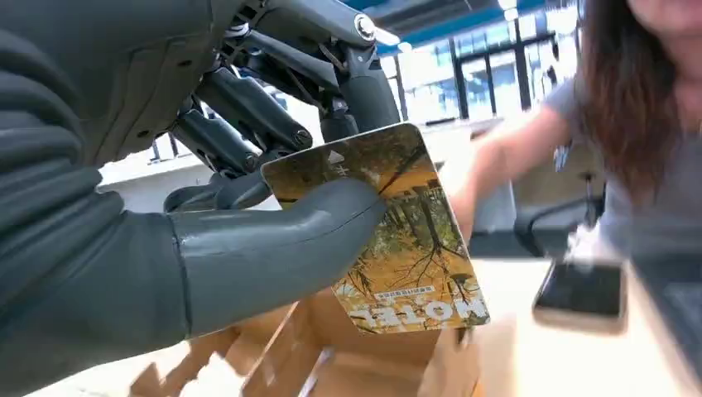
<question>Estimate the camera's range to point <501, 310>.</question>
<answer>40.6 centimetres</answer>
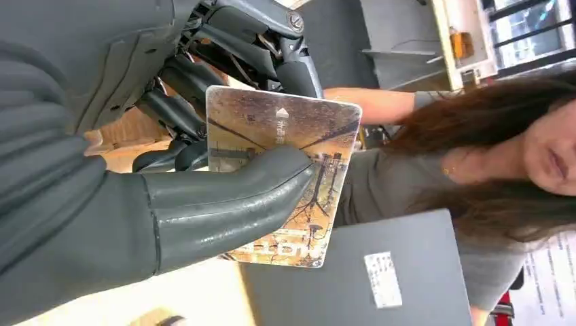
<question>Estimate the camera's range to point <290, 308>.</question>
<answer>35.8 centimetres</answer>
